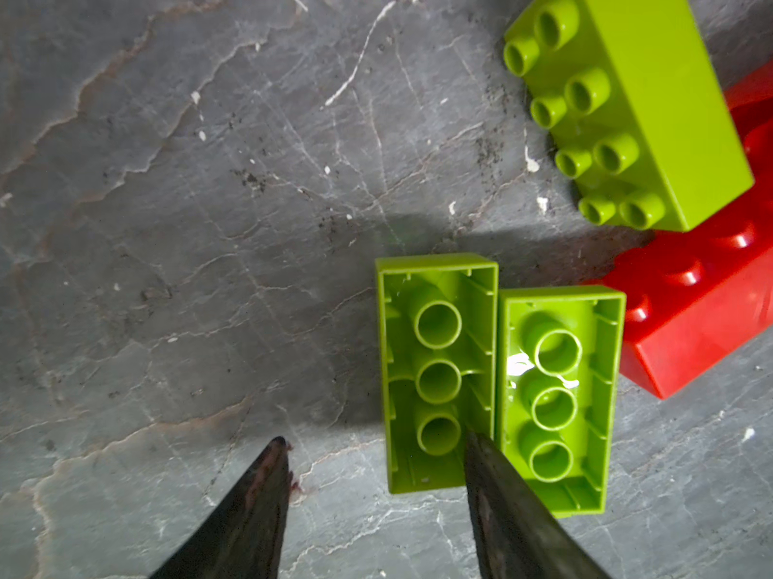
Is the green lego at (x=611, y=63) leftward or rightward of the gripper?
Right.
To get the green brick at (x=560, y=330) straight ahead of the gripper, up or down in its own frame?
Up.
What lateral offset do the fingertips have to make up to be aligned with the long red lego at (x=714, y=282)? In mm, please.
88mm right.
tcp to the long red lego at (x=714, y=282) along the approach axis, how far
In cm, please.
1.3cm.
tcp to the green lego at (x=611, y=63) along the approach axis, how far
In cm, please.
2.1cm.
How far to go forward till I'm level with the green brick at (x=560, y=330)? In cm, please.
1.1cm.
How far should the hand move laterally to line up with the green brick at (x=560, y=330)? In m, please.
0.049m right.
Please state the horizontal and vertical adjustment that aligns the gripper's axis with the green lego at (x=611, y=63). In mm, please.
51mm right; 95mm up.
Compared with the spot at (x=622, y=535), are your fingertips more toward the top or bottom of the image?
Top.
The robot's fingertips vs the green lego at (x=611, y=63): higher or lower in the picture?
Lower.
